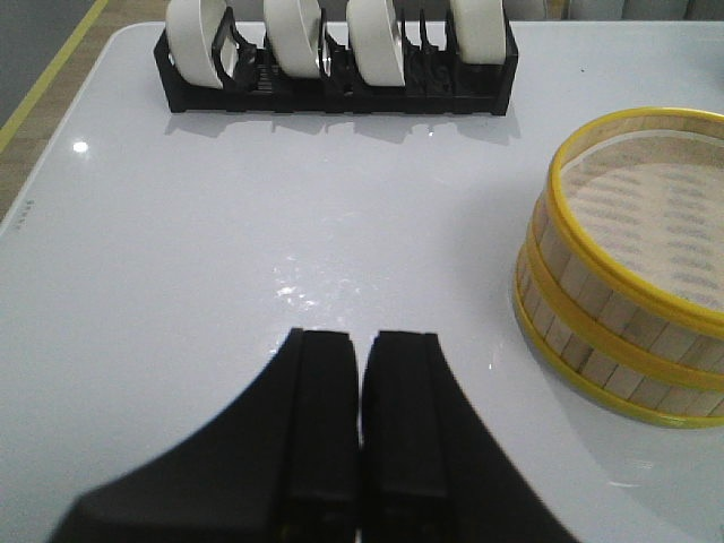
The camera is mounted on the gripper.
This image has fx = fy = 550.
Distance to the spot at pixel (532,101) exceeds distance to the spot at pixel (364,251) by how much in cm?
=> 16.2 centimetres.
Distance to the spot at pixel (420,196) exceeds distance to the spot at pixel (691,189) by how much in cm?
=> 12.9 centimetres.
Distance to the spot at pixel (34,76) exceeds distance to the spot at pixel (300,292) by how much in cm?
=> 164.4 centimetres.
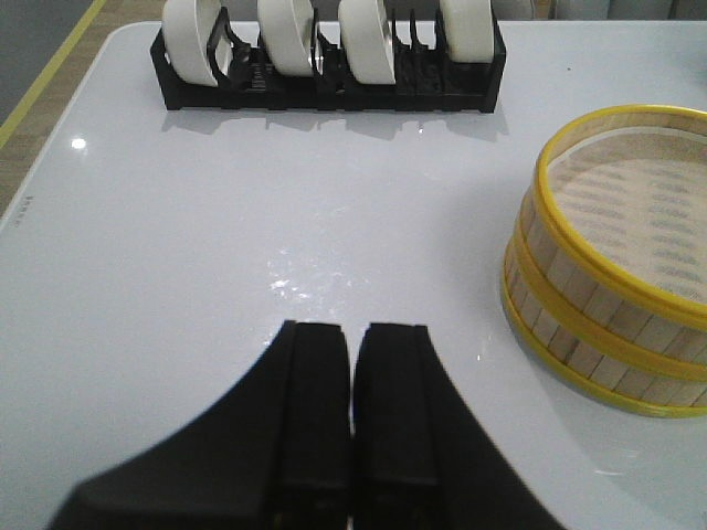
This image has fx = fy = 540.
Distance to the spot at pixel (162,311) exceeds distance to the spot at pixel (660,427) by how much in cm?
=> 6.9 centimetres.
Distance to the spot at pixel (531,257) exceeds distance to the spot at pixel (296,358) by how much in cm?
=> 31.1 centimetres.
Distance to the spot at pixel (460,384) exceeds distance to the spot at pixel (172,494) by how much in cm?
=> 36.4 centimetres.
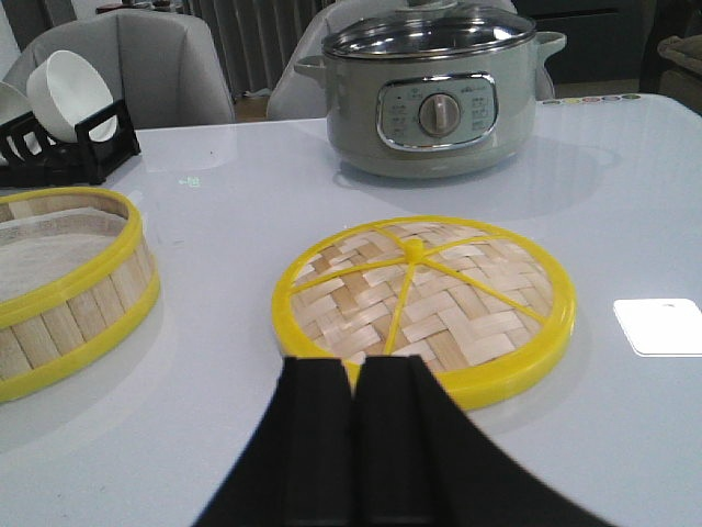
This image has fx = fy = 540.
Distance to the spot at pixel (626,334) exceeds distance to the spot at pixel (619,416) by how much in cm?
=> 5.8 centimetres.
Distance to the spot at pixel (674,64) exceeds distance to the spot at pixel (65,33) by how much in cm?
=> 49.8 centimetres.
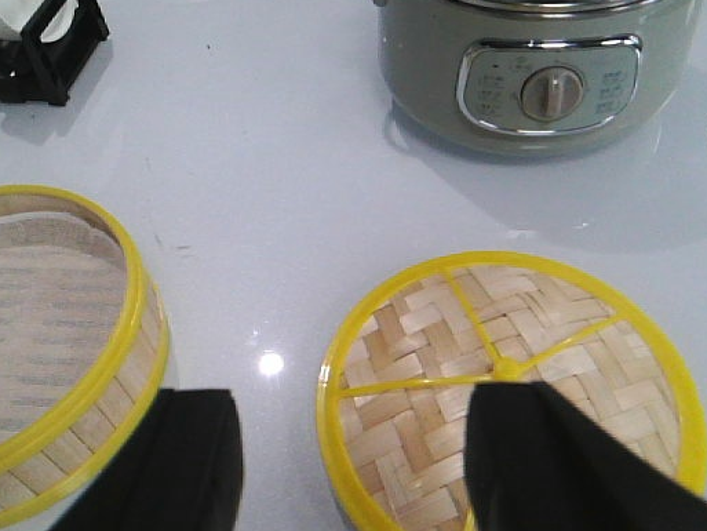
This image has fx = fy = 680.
Distance to the spot at pixel (188,116) exceeds distance to the spot at pixel (339,293) by how much in cm?
=> 13.2 centimetres.
Distance to the spot at pixel (246,64) exceeds distance to the spot at pixel (376,366) by how much in cm?
=> 24.3 centimetres.
